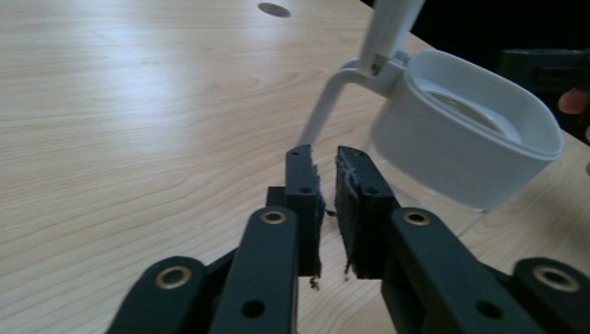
<question>I need to know if the point at (398, 80) is closer than 0.3 meters to the camera. Return JSON.</question>
<answer>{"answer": true}</answer>
<question>Range to the point at (313, 184) in metres? Return JSON.</question>
<answer>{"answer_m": 0.083}</answer>
<question>I'd like the distance from the camera to the point at (60, 202). I need it in metres. Return JSON.</question>
<answer>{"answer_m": 0.158}</answer>
<question>depth from camera for the point at (13, 170)
I need it in metres. Return JSON.</question>
<answer>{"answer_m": 0.163}</answer>
